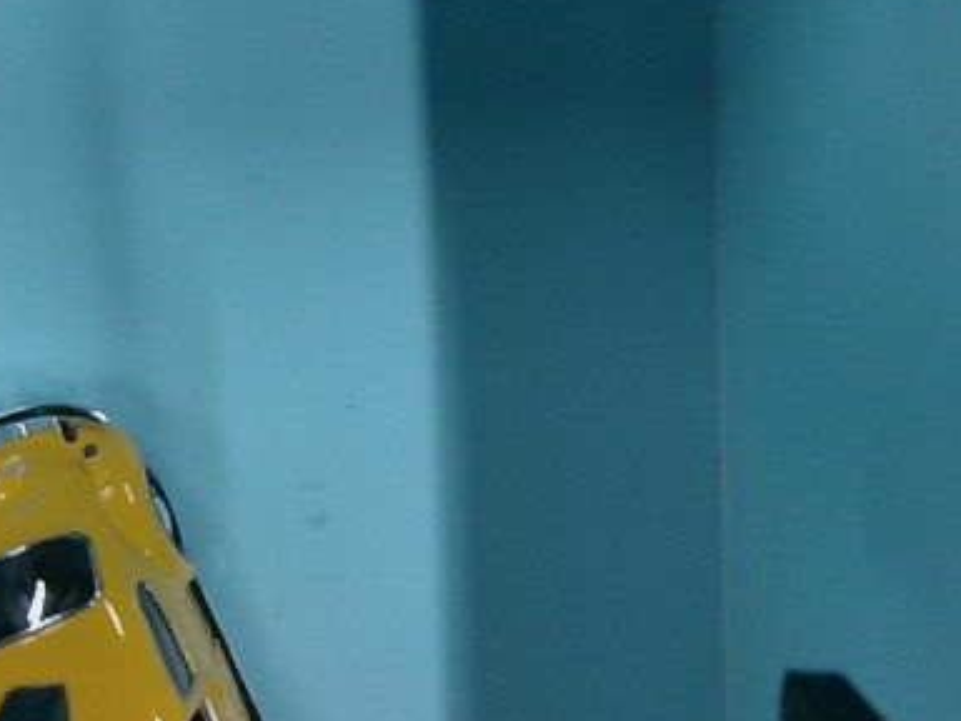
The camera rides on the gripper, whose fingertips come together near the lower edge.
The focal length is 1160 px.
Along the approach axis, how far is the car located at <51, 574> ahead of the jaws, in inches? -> ~1.4 in
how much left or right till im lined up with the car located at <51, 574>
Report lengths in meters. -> Left by 0.059 m
